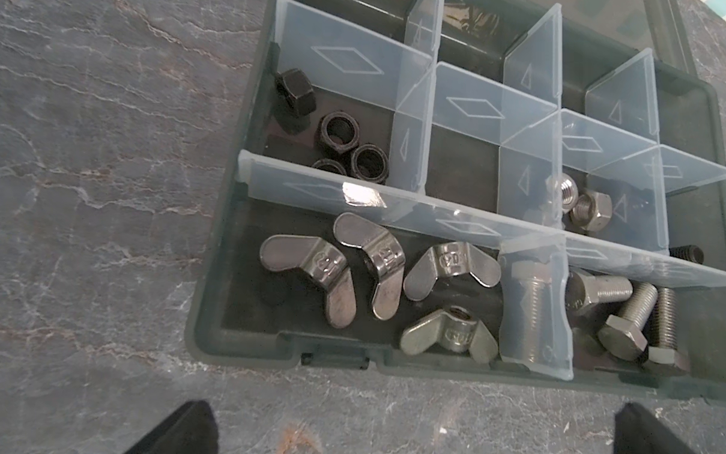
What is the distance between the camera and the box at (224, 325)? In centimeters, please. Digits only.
19.1
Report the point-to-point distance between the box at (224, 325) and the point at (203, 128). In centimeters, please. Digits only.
8.9
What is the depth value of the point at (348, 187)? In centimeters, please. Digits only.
16.4
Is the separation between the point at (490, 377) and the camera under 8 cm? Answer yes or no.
no
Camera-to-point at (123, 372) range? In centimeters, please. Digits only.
18.1
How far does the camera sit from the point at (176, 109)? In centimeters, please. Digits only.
20.5
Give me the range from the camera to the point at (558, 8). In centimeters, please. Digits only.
20.9
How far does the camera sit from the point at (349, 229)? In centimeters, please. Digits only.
19.6
